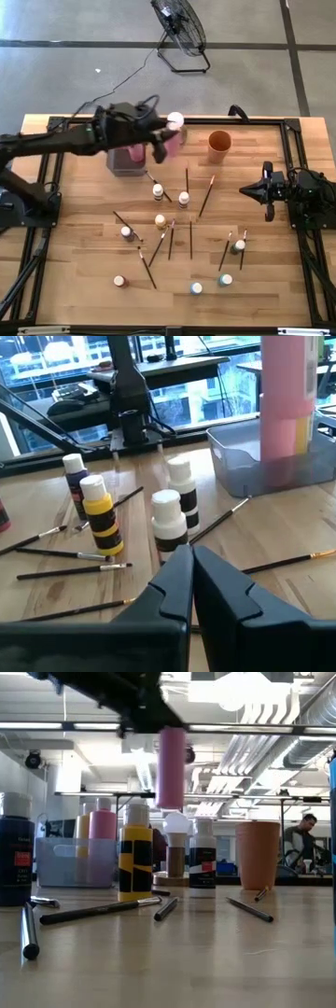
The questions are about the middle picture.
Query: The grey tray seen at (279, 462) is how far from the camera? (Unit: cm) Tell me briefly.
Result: It's 44 cm away.
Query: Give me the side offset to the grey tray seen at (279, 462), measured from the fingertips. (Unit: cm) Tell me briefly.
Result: For the grey tray seen at (279, 462): 15 cm right.
